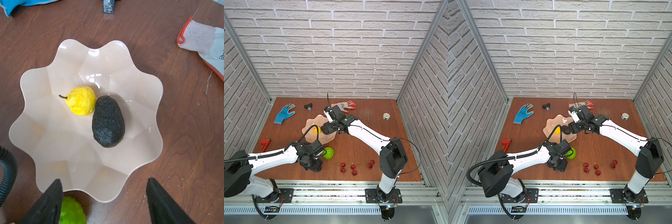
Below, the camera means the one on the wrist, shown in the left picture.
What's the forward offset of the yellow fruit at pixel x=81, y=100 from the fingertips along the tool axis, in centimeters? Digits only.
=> 15.2
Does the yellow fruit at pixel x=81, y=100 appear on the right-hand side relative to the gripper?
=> No
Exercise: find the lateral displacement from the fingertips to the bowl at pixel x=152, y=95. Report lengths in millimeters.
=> 82 to the right
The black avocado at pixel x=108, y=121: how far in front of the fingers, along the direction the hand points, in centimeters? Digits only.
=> 11.7
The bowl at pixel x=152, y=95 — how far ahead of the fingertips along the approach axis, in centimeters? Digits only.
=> 14.1
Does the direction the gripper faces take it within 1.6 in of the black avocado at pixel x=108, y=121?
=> Yes
